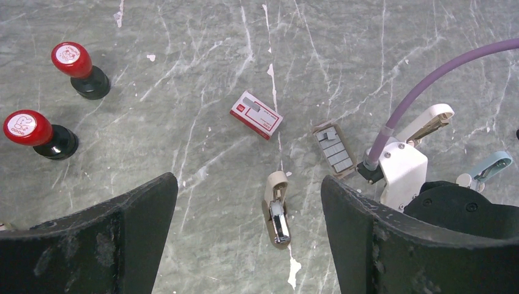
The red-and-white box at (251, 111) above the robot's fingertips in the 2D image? yes
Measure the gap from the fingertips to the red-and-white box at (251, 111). 23.7 centimetres
